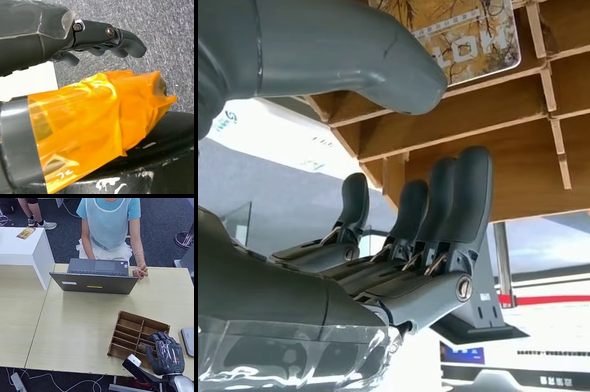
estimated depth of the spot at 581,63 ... 6.3 inches
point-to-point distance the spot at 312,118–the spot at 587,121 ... 8.8 inches
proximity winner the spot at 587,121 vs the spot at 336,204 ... The spot at 587,121
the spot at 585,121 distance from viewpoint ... 7.9 inches
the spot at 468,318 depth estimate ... 53.1 inches
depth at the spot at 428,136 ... 7.1 inches
